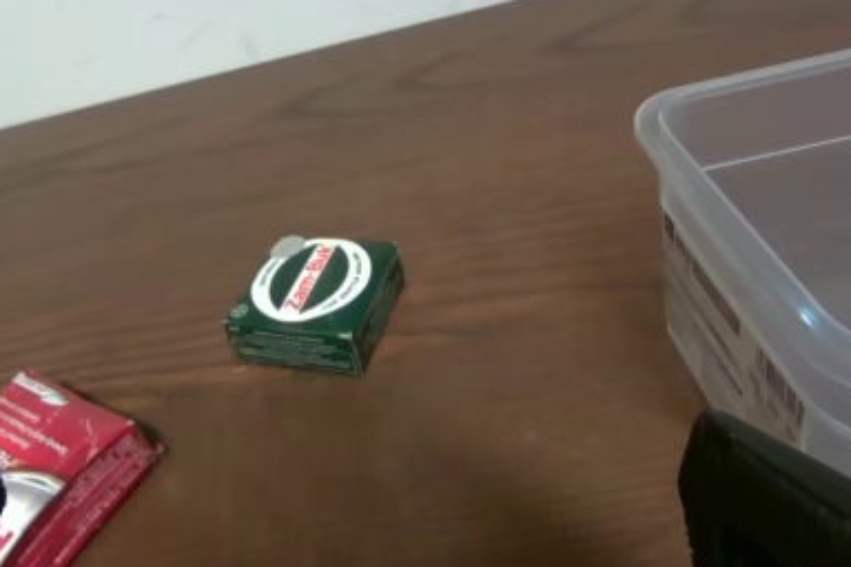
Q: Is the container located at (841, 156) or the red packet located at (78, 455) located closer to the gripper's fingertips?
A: The red packet.
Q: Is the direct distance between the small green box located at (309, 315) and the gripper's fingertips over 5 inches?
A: Yes.
